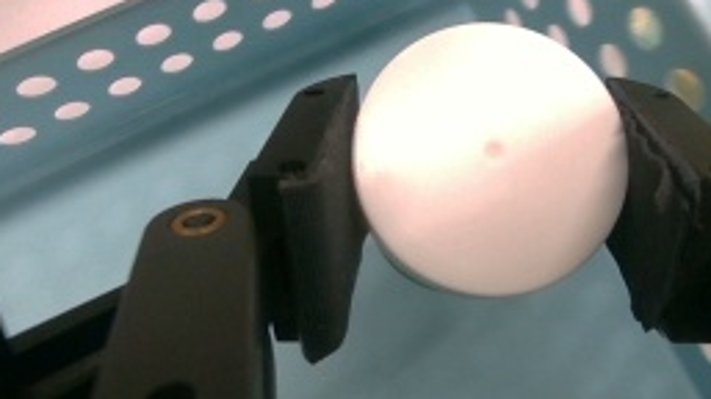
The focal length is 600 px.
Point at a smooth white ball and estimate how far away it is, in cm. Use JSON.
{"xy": [491, 151], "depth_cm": 7.6}
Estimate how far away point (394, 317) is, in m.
0.171
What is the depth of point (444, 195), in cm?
7.5
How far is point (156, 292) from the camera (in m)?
0.056
